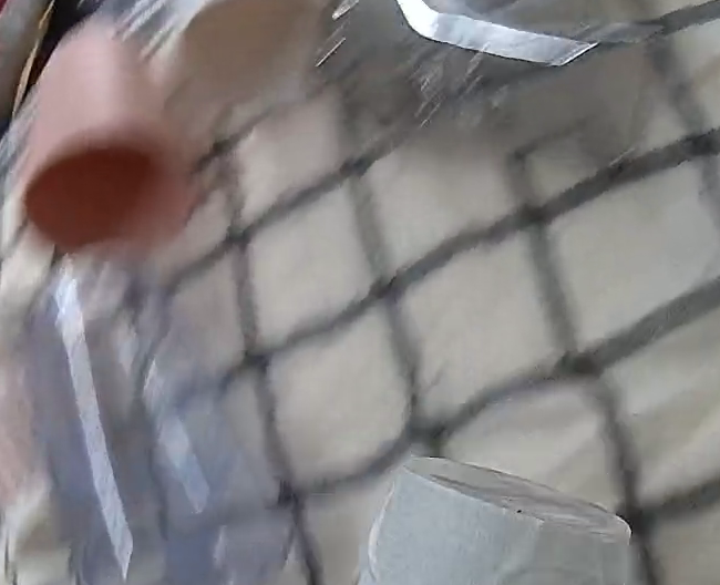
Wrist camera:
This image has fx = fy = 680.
- Give a pixel on the pink cup, and its distance along the optical axis in centimetres.
- (104,153), 26.4 cm
- At what distance from the camera does pixel (556,581) appear (centimetres)?
- ~9.0 cm
